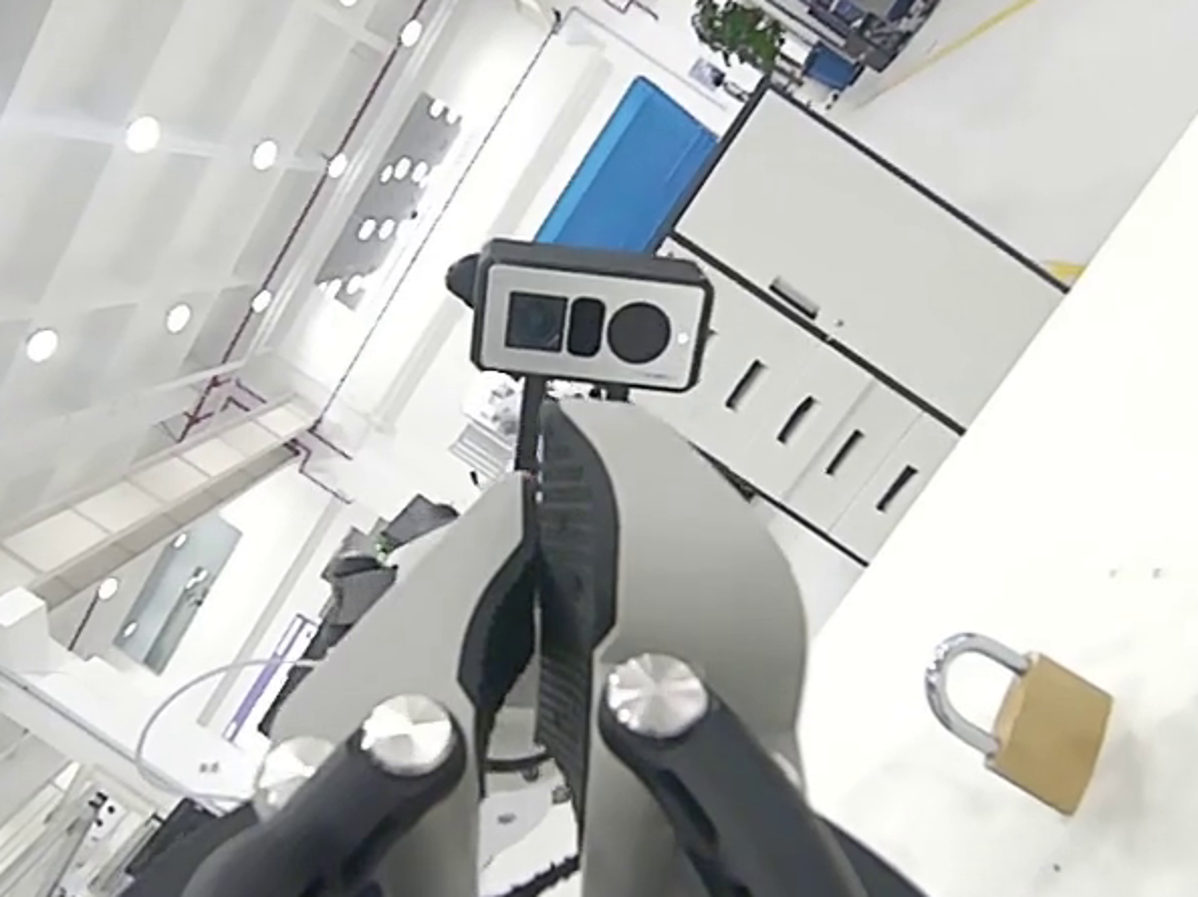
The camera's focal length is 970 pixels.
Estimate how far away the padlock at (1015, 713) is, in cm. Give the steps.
Actual size ≈ 4.2 cm
Edge pixels: (986, 766), (1046, 658)
Size in pixels = √((1046 - 986)² + (766 - 658)²) = 124 px
Depth = focal length · actual size / size in pixels = 970 · 4.2 / 124 = 32.9 cm
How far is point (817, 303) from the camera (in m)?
2.056
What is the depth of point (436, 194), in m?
6.386
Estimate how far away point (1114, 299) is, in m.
0.474
